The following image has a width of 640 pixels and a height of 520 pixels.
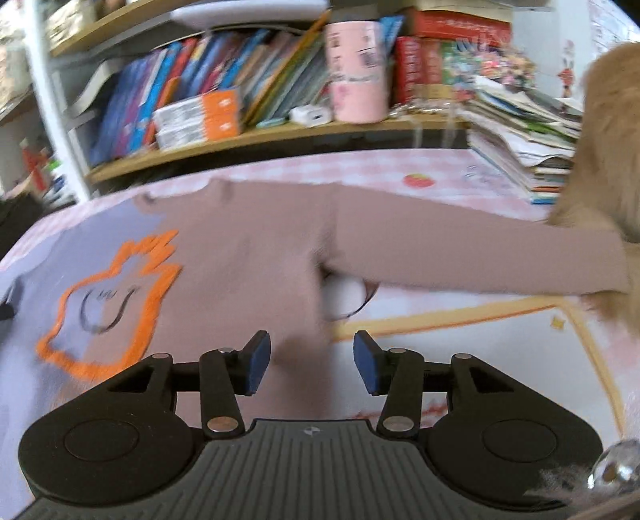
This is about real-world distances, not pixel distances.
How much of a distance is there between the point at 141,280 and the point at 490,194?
378 millimetres

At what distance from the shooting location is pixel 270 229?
0.849ft

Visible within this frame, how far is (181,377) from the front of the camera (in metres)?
0.08

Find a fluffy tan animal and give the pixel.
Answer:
(608, 152)

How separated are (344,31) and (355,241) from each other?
323 millimetres

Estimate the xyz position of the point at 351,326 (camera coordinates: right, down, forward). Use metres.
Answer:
(0.027, 0.039, 0.188)

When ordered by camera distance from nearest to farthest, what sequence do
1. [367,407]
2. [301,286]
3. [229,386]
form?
[229,386] < [367,407] < [301,286]

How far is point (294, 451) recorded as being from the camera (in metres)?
0.05

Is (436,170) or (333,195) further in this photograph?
(436,170)

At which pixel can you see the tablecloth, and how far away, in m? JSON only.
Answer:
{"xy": [460, 344], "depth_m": 0.164}

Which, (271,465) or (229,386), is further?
(229,386)

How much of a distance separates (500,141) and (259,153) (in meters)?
0.38

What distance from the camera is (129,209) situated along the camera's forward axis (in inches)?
13.45

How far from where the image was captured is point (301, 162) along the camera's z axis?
0.41 meters

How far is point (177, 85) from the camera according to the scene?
1.400 feet

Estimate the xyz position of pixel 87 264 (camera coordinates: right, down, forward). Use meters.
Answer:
(-0.252, -0.002, 0.271)

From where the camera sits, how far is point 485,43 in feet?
1.13

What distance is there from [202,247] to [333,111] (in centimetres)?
31.4

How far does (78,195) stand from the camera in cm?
46.5
